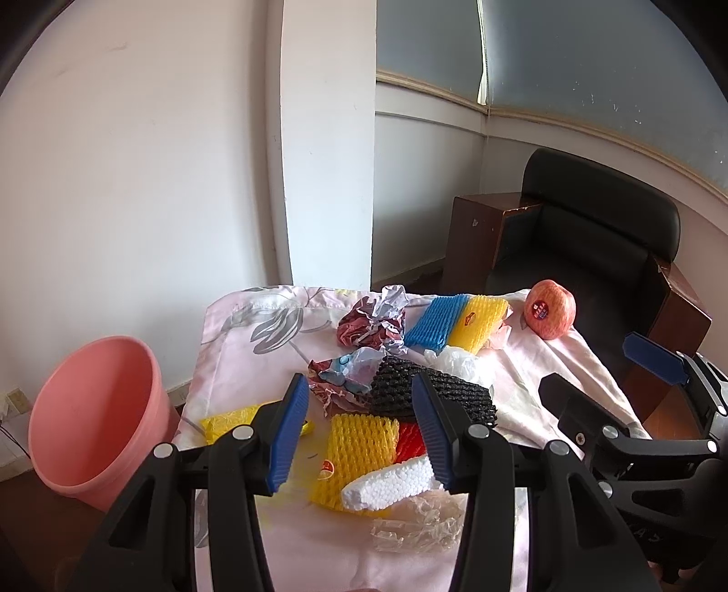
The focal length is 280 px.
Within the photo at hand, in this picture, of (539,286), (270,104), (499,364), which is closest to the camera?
(499,364)

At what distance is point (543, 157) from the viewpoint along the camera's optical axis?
0.96m

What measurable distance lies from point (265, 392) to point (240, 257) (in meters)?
0.56

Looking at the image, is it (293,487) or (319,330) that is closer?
(293,487)

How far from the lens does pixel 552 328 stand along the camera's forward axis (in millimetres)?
313

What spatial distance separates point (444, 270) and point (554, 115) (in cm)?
107.1

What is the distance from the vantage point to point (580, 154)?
886 mm

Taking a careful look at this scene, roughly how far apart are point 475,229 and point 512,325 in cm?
54.5

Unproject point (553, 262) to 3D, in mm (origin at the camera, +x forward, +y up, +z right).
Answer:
(914, 183, 759)

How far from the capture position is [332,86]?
0.52m

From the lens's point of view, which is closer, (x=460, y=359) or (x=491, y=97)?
(x=460, y=359)

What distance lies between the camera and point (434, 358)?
24.7 centimetres

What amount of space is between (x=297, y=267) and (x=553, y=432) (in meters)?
0.67

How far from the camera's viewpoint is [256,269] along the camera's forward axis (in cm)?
77.0

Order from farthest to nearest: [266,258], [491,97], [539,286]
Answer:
[491,97]
[266,258]
[539,286]

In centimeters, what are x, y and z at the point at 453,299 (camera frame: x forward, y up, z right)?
(34.3, 1.1, 11.5)

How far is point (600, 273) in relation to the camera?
2.693 ft

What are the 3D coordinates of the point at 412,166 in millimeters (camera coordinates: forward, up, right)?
(1132, 639, 224)

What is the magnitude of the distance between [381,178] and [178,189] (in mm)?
789

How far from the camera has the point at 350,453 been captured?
18.7 centimetres

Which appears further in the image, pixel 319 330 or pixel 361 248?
pixel 361 248

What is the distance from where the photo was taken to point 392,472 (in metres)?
0.15

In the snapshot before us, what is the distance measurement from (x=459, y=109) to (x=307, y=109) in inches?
38.25
